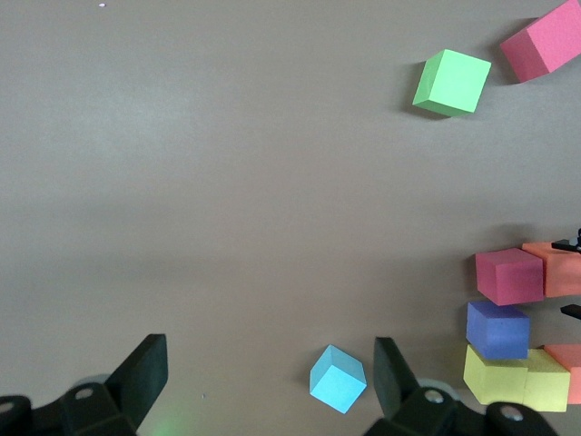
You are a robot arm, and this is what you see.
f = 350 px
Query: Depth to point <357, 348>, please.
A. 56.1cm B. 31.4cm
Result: A. 56.1cm
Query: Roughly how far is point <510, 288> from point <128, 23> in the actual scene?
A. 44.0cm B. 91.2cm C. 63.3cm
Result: C. 63.3cm
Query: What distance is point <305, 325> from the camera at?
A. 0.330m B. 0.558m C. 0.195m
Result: B. 0.558m
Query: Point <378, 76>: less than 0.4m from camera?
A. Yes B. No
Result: B. No
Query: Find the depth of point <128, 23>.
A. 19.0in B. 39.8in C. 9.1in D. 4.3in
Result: A. 19.0in
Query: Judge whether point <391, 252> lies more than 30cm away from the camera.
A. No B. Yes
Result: B. Yes
